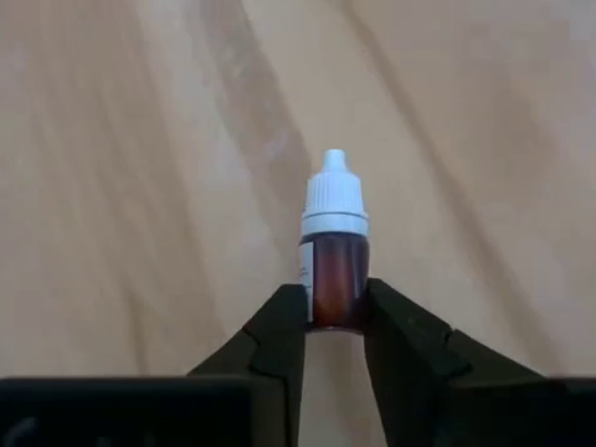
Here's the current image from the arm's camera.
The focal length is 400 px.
how far away is the surface at (179, 308) from the camera in this shot
Answer in m.
about 0.121 m
camera to the surface at (118, 365) distance pls
Answer in m.
about 0.113 m
In the actual world, the surface at (123, 42) is how far from the surface at (165, 52) in m?
about 0.018 m
how much further back is the surface at (355, 265) compared to the surface at (275, 339)
Answer in m.
about 0.026 m
